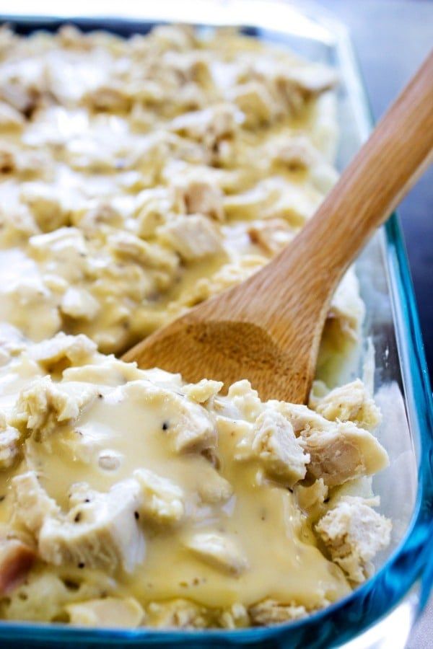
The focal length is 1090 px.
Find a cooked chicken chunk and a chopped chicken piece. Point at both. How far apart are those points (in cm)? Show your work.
Cooked chicken chunk: pixel (177, 417), depth ~ 30.5 cm
Chopped chicken piece: pixel (97, 531), depth ~ 26.9 cm
Difference in the image plane ~ 3.1 cm
Depth difference = 30.5 - 26.9 = 3.6 cm
Total distance = sqrt(difference in the image plane**2 + depth difference**2) = sqrt(3.1**2 + 3.6**2) = 4.8 cm
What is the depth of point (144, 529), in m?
0.281
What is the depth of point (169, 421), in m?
0.305
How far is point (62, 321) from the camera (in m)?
0.377
